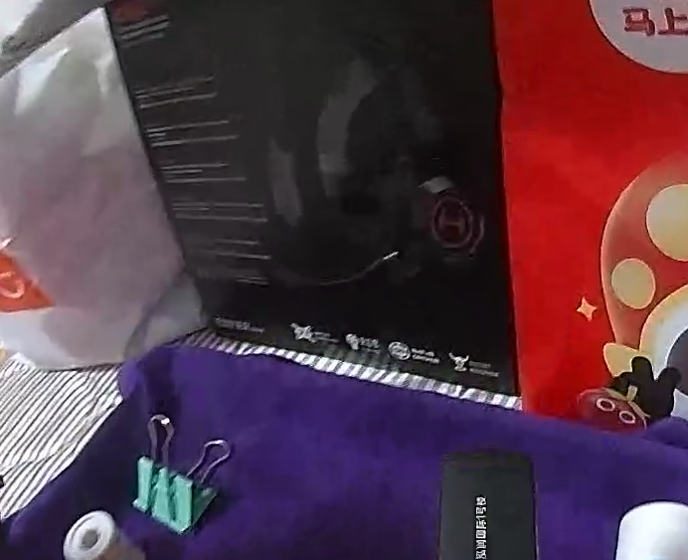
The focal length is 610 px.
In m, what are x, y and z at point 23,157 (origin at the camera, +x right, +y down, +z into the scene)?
(-0.181, -0.077, 0.307)

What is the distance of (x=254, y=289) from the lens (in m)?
0.356

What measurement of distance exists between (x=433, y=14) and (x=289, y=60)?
0.070 m

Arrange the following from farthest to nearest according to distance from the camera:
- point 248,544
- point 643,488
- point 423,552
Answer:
point 248,544
point 423,552
point 643,488

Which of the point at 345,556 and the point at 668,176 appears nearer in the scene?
the point at 668,176

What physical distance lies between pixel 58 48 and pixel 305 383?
0.868ft

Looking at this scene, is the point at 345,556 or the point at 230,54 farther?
the point at 230,54

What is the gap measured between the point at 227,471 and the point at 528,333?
165mm

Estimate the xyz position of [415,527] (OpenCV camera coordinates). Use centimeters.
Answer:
(2.8, 10.5, 24.3)

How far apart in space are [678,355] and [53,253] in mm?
329

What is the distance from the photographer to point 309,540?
25.3 cm

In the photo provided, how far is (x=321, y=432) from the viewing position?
0.952 feet

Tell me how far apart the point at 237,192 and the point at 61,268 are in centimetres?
12.2

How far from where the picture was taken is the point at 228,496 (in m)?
0.285

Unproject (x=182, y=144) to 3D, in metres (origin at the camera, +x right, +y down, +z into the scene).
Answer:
(-0.088, -0.074, 0.317)

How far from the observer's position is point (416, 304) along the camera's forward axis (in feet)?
0.977

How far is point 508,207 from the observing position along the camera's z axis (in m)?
0.224

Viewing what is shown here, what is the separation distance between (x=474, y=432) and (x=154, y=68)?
0.787 feet

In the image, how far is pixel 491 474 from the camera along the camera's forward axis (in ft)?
0.391

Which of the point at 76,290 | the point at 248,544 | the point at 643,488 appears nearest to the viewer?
the point at 643,488

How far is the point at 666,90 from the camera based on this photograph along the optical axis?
0.168 meters

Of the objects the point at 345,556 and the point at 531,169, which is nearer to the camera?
the point at 531,169

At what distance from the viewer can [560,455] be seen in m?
0.228
